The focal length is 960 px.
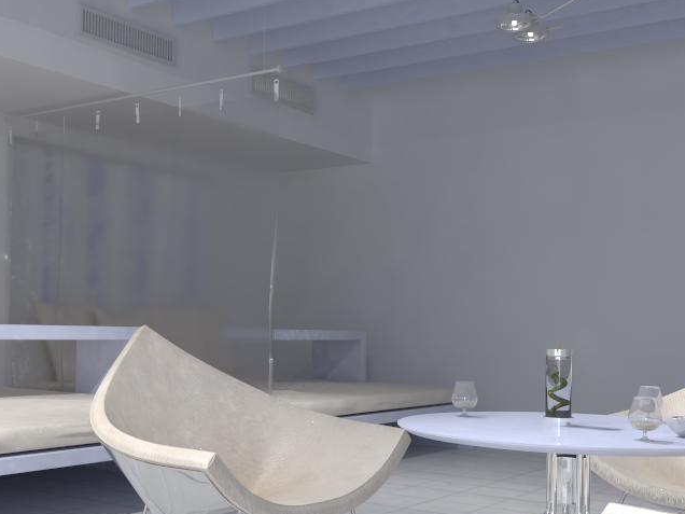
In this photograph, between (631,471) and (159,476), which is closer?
(159,476)

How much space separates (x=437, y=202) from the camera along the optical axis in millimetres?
6897

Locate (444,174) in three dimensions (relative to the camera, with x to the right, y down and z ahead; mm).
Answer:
(716, -584, 6887)

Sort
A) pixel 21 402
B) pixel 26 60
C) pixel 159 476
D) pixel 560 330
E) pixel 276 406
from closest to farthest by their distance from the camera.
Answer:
pixel 159 476, pixel 276 406, pixel 21 402, pixel 26 60, pixel 560 330

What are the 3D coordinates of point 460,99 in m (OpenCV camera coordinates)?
(0.82, -1.10, 6.86)

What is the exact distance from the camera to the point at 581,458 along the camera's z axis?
7.45ft

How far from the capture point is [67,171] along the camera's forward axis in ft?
17.2

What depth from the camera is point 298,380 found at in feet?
21.1

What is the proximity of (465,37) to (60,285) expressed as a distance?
2854 mm

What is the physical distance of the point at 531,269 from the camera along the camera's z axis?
21.3ft

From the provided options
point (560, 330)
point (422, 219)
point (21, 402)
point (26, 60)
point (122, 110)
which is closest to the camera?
point (21, 402)

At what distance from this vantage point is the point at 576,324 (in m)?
6.29

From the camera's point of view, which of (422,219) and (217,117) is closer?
(217,117)

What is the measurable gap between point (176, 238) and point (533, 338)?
9.02ft

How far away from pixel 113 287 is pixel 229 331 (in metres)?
0.83

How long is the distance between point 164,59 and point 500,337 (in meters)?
2.92

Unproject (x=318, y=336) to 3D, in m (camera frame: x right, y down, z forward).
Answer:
(-0.16, 0.52, 6.16)

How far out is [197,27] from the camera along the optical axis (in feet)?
18.3

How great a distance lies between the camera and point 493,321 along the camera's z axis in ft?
21.7

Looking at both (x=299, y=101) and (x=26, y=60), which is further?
(x=299, y=101)

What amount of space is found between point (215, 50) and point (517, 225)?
2341mm

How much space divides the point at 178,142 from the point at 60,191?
0.89 metres

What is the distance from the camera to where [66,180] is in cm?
524
